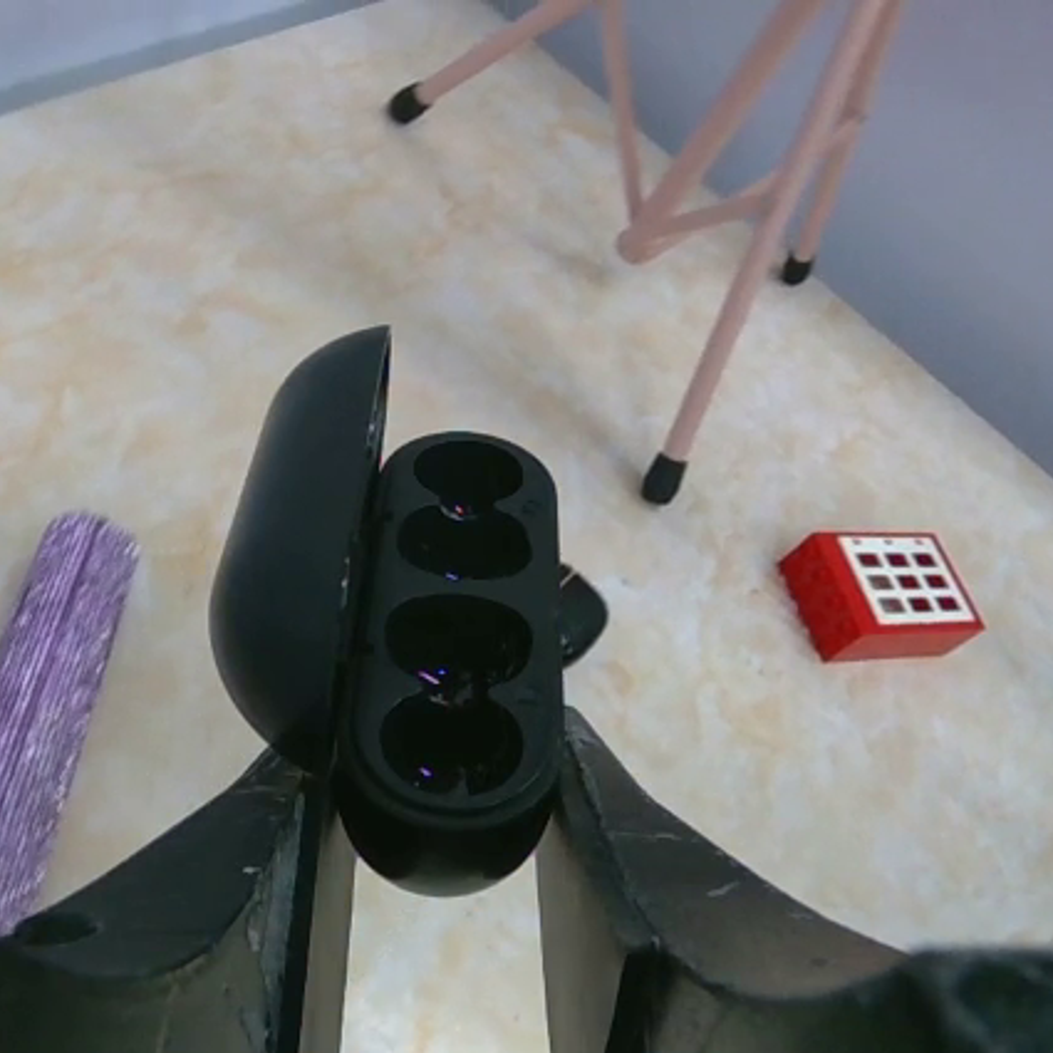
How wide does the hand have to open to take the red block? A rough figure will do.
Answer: 7cm
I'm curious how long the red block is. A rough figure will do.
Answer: 10cm
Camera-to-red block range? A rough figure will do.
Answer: 57cm
